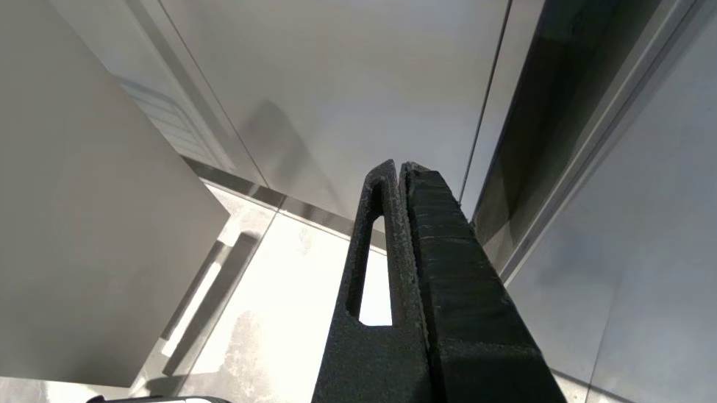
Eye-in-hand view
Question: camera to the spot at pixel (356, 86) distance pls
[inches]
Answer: 16.3

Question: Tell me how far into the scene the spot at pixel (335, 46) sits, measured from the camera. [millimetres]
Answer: 377

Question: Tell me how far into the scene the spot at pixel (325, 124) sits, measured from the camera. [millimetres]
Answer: 512

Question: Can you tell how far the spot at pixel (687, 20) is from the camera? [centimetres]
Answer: 15.6

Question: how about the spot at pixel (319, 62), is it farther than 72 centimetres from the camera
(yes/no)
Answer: No

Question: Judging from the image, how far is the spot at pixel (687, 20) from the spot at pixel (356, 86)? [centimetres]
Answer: 28.5

